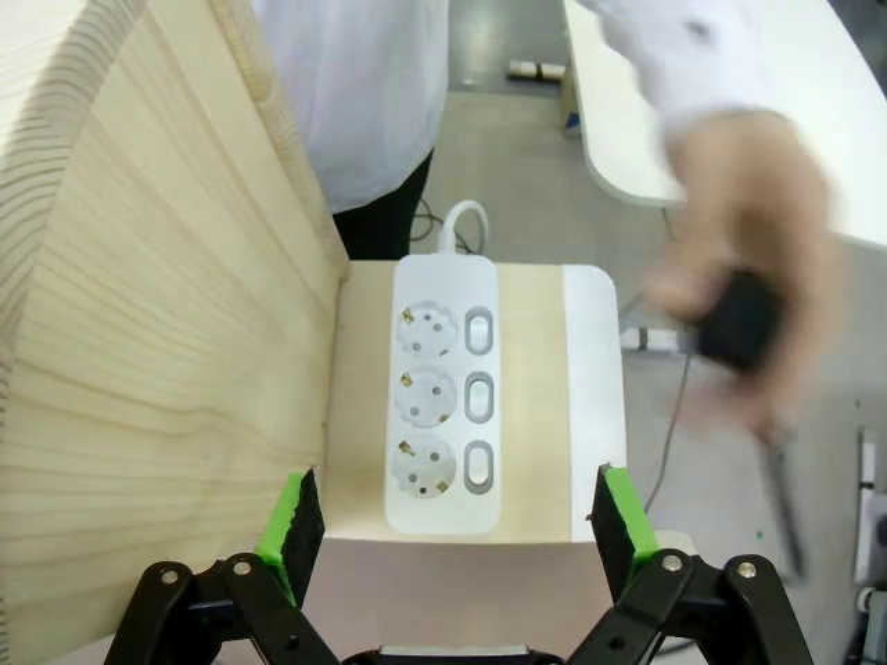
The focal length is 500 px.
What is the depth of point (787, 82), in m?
0.516
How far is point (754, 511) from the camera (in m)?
1.187
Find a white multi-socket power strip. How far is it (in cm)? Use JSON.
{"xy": [441, 446], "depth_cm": 29.2}
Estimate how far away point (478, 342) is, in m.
0.308
